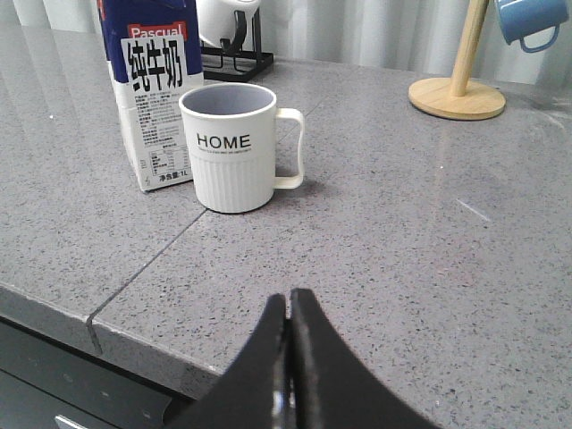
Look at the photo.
Input: Which has the larger depth value, the spot at (541, 73) or the spot at (214, 155)? Reply in plain English.
Output: It's the spot at (541, 73).
Input: What's the distance from my viewpoint to the spot at (141, 106)? Reply in plain English.
Output: Roughly 15.4 inches from the viewpoint.
Input: I need the actual distance from the spot at (214, 155) to the spot at (104, 223), not the on-screen one. Reply in plain English.
Output: Around 4.7 inches.
